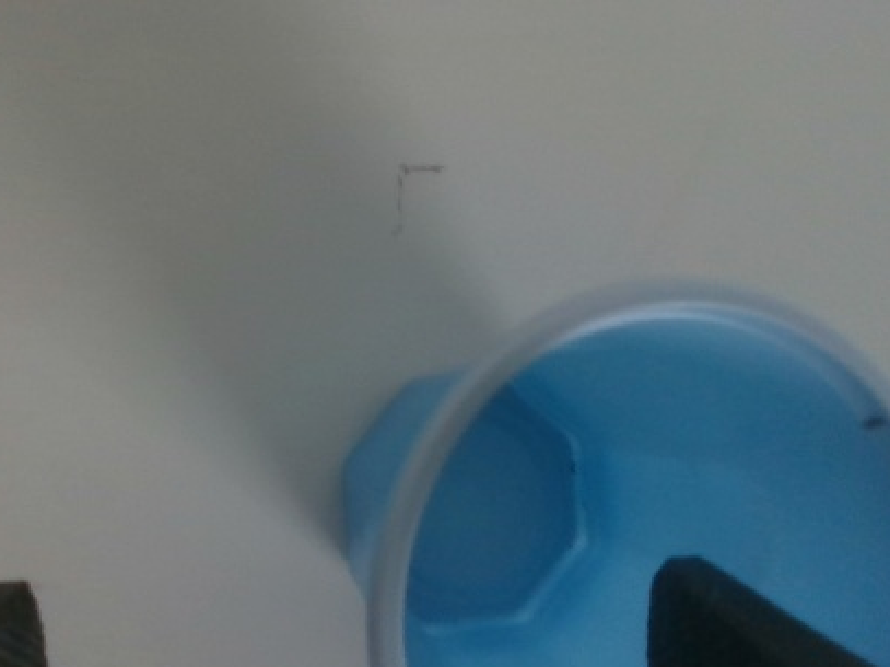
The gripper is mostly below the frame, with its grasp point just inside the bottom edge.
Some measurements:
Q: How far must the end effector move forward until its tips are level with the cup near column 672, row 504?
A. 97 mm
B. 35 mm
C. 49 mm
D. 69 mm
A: C
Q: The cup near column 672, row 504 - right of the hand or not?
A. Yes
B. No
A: A
